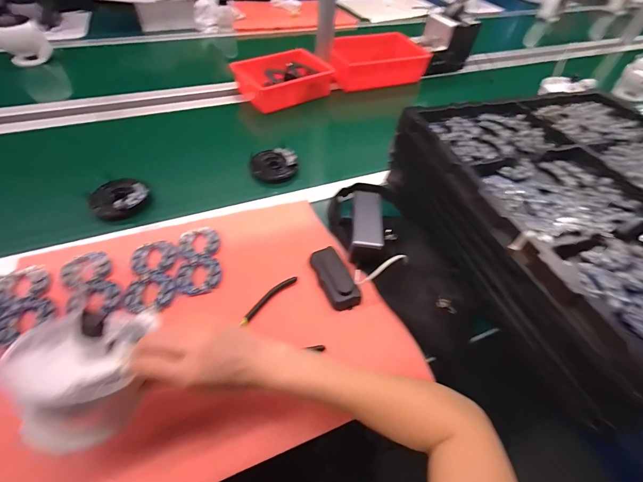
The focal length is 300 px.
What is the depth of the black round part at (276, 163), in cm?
67.6
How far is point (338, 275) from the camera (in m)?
0.465
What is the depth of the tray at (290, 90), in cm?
87.7
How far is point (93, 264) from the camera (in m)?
0.456
